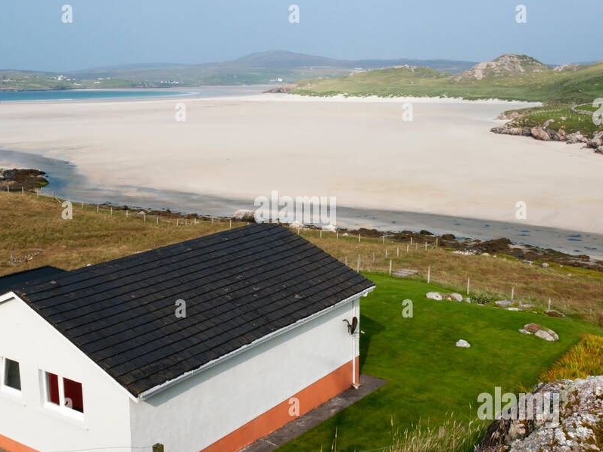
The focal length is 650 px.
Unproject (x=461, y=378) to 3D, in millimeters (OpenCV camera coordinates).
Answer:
(4958, 4741, 20001)

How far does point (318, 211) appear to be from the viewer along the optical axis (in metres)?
57.3

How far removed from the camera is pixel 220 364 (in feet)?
47.4

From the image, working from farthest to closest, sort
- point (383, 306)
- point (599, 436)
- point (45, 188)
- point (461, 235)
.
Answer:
point (45, 188) → point (461, 235) → point (383, 306) → point (599, 436)

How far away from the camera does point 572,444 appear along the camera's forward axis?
7.23 meters

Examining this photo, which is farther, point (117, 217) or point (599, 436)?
point (117, 217)

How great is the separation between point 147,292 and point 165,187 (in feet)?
178

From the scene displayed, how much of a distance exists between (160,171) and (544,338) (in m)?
59.4

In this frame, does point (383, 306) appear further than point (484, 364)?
Yes

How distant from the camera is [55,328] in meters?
12.9

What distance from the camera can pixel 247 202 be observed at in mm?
60806

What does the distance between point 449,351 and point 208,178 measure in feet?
172

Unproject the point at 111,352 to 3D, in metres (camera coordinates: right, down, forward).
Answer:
(-3.81, 2.54, 12.86)

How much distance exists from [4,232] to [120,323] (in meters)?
36.6

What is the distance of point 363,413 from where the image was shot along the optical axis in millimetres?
17718

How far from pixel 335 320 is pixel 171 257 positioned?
197 inches

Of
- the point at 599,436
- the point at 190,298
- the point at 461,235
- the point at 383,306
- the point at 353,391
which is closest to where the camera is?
the point at 599,436

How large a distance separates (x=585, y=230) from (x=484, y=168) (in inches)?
938

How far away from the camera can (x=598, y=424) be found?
7.64 metres

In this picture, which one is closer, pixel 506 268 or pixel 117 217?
pixel 506 268

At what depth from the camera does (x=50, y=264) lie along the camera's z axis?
127ft

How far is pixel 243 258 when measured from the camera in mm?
18276

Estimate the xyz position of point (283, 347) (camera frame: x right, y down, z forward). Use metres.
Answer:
(-0.46, 3.10, 16.40)
